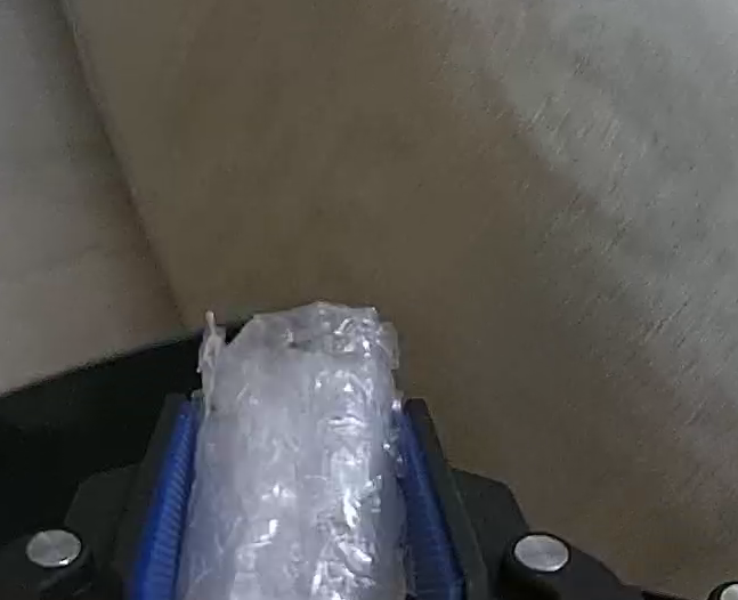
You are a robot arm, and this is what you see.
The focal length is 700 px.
Q: How far is the point at (667, 146) from where the picture was taken, in cm?
A: Close to 16.9cm.
Q: Please give distance of the point at (139, 294) from the point at (233, 411). Give it in cm.
A: About 46.8cm, straight-line.
Q: From where this photo was taken, how far away is the point at (139, 294), in cm?
A: Close to 54.4cm.
